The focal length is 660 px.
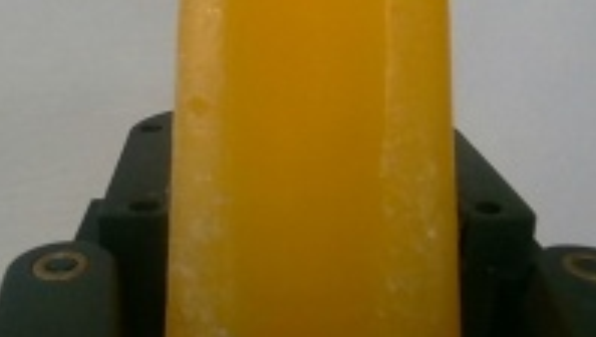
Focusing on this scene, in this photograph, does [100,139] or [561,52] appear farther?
[561,52]

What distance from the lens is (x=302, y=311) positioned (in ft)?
0.236

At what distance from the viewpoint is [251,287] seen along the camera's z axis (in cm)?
7.2

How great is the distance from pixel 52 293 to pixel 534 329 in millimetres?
55

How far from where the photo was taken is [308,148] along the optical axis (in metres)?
0.076

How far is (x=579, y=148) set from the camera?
0.587 ft

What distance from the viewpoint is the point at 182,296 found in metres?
0.073

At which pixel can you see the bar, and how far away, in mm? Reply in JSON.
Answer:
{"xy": [308, 272], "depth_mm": 73}

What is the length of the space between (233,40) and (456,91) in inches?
4.39

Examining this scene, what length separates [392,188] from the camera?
0.249 ft

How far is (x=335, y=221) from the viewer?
2.92 inches

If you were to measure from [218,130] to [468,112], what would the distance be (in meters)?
0.114

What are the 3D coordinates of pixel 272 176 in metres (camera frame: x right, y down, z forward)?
(-0.003, 0.001, 0.075)

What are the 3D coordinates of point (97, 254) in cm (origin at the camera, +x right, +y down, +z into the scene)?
(-2.5, 1.1, 7.8)

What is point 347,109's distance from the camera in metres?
0.077

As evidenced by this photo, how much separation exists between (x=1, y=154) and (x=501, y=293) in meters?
0.126

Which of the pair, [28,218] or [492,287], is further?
[28,218]
